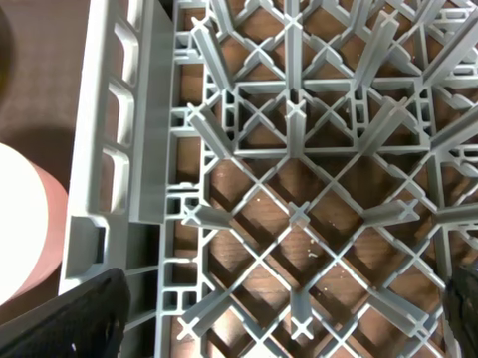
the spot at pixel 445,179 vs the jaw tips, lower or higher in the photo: Higher.
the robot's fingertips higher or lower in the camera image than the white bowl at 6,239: Lower.
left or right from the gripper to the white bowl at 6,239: Left.
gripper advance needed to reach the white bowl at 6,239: 9 cm.
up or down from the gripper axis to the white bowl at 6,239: Down.
